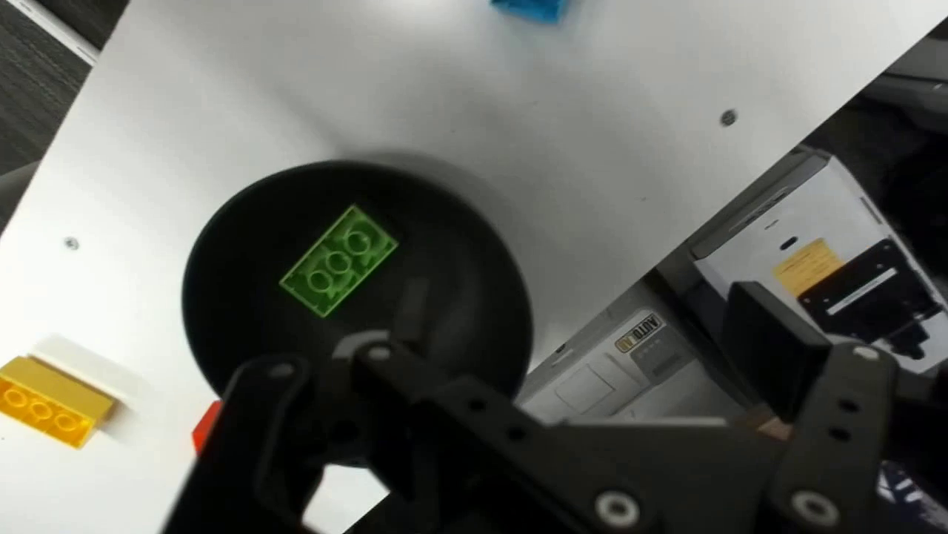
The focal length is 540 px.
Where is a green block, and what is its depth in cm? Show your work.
Position in the image: (340, 261)
Edge pixels: (300, 302), (376, 223)
Size in the image = √((376 − 300)² + (302 − 223)²) = 110 px
Real size ≈ 5.9 cm
Distance from the camera = focal length × real size ÷ size in the image = 540 × 5.9 ÷ 110 = 29.0 cm
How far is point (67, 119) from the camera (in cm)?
28.8
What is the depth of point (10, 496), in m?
0.411
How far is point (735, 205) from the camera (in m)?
0.797
